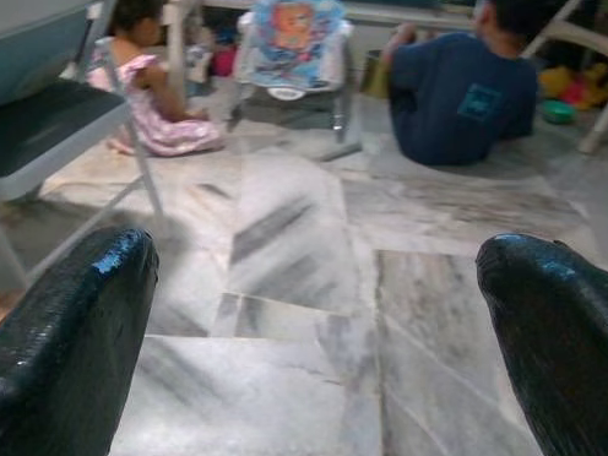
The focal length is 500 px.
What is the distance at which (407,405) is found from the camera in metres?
0.970

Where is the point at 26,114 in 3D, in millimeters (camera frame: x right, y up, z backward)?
(-517, 211, -892)

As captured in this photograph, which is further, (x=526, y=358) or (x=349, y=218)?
(x=349, y=218)

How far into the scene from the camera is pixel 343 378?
0.995 metres

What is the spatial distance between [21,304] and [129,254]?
0.068 feet

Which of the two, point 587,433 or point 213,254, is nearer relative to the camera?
point 587,433

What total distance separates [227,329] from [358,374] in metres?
0.288

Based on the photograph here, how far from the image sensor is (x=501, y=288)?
93mm

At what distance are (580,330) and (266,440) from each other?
35.05 inches

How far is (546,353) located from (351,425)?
91.1 cm

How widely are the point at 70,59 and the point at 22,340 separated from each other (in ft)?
3.502

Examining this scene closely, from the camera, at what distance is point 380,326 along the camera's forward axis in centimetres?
111.1

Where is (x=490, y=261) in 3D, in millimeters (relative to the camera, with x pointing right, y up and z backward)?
(36, -7, -98)

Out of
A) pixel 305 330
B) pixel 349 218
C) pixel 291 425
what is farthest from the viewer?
pixel 349 218

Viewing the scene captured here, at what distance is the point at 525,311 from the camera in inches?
3.36

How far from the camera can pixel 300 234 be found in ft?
4.341

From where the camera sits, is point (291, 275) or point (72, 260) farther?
point (291, 275)

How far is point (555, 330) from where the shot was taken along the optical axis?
0.253 ft

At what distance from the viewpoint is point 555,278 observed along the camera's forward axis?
7.8 centimetres

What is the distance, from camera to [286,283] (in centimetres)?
117.7

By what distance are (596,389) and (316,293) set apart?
43.45 inches

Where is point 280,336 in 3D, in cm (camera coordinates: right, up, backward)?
(-5.2, -23.0, -105.4)

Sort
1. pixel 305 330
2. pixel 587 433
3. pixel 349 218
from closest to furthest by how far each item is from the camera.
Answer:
pixel 587 433 → pixel 305 330 → pixel 349 218
